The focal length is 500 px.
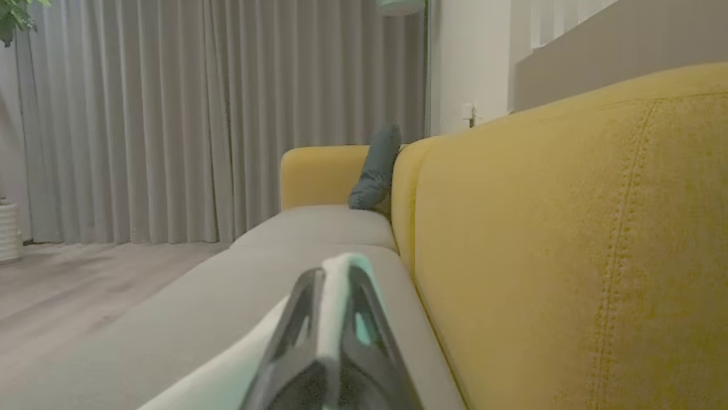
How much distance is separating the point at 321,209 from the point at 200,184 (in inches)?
63.73

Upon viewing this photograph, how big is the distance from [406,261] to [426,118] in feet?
7.33

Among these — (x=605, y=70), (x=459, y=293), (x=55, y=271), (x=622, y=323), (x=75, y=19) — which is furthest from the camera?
(x=75, y=19)

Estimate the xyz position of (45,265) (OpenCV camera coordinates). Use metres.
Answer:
(-1.957, 0.367, 2.884)

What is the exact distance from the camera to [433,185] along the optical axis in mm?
1105

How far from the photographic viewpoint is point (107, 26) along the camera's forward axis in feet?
11.70

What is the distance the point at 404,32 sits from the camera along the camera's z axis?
11.865 feet

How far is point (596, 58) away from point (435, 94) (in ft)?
7.17

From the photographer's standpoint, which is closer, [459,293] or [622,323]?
[622,323]

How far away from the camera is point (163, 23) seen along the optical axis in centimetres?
357.6

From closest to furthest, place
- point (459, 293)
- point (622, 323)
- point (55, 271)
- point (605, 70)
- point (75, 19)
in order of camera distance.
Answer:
point (622, 323)
point (459, 293)
point (605, 70)
point (55, 271)
point (75, 19)

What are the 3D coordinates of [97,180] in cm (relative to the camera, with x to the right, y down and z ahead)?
(-202.8, -18.7, 364.8)

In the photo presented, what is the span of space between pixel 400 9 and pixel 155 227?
2322 millimetres

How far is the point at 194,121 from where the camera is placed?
363.4 cm

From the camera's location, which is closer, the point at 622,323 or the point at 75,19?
the point at 622,323

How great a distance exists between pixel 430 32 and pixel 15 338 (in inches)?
116.05

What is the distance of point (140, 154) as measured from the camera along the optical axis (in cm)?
364.0

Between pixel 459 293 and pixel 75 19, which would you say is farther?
pixel 75 19

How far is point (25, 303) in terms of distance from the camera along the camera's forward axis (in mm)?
2078

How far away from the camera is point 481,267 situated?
1.964 ft

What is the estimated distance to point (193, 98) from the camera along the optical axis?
3.62 meters

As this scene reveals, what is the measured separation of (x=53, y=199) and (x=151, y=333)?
3637mm

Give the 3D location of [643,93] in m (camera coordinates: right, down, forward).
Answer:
(0.202, -0.080, 0.379)
